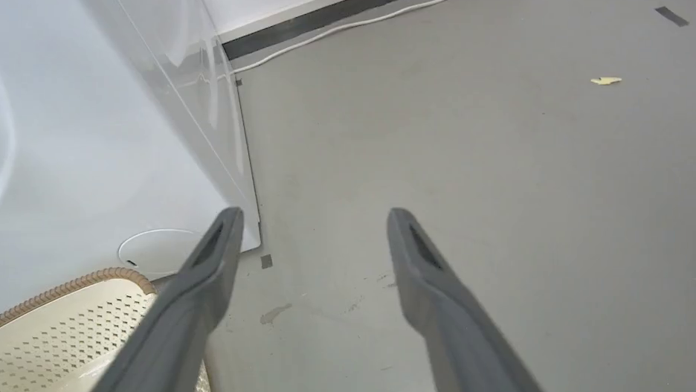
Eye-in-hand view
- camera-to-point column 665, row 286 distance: 44.3 cm
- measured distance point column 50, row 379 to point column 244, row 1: 75.5 cm
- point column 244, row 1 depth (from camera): 74.5 cm
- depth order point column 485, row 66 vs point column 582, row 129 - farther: point column 485, row 66
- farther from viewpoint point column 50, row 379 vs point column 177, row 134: point column 50, row 379
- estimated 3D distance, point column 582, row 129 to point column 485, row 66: 20.2 cm
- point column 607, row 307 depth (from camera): 43.9 cm
